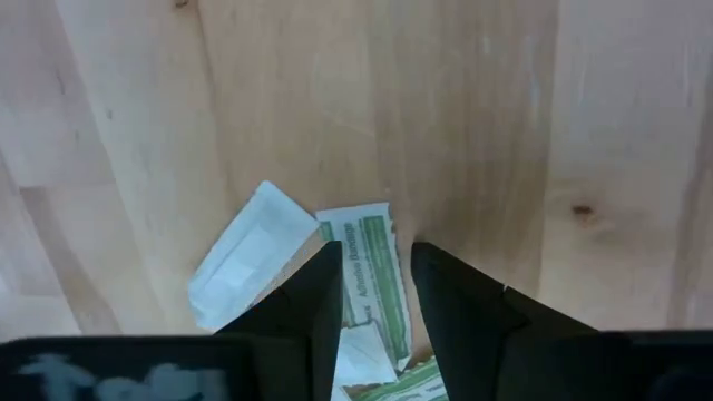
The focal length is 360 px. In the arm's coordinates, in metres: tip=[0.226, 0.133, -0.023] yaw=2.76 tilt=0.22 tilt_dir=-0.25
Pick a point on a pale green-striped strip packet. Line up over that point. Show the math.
Pale green-striped strip packet: at (358, 226)
Going straight down, the gripper lands at: (390, 262)
Error right in the picture ≈ -0.007 m
Error up in the picture ≈ 0.019 m
Picture right, in the arm's axes = (cos(yaw), sin(yaw)) = (cos(2.76), sin(2.76)) = (-0.928, 0.372)
Picture up, in the arm's axes = (-sin(yaw), cos(yaw)) = (-0.372, -0.928)
Move = error right · picture right + error up · picture up = -0.007 · (-0.928, 0.372) + 0.019 · (-0.372, -0.928) = (-0.001, -0.020) m
Goal = tip + move = (0.226, 0.133) + (-0.001, -0.020) = (0.225, 0.113) m
Distance to move = √((-0.001)² + (-0.020)²) = 0.02002 m
Lined up before the move (within 0.02 m)? 0.02002 ≥ 0.02, so no
